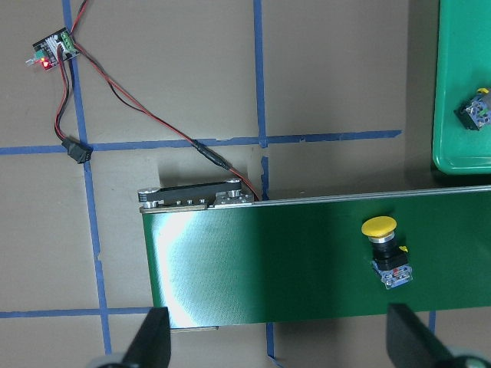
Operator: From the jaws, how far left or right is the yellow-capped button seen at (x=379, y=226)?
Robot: 13.9 cm right
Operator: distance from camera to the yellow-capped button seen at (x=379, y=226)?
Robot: 41.4 cm
